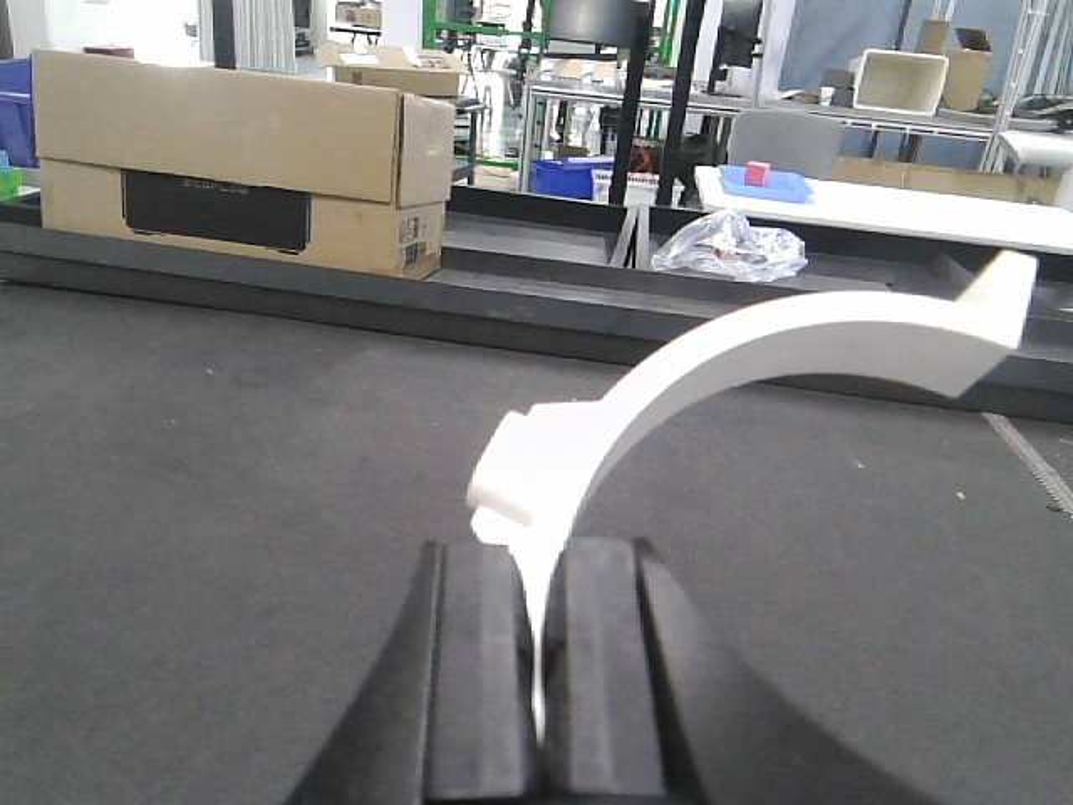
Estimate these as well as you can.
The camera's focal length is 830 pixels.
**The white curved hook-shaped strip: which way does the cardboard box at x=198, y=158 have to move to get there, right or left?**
right

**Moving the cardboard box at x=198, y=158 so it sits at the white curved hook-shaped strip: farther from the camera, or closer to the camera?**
closer

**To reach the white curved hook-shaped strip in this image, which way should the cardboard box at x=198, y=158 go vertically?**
down

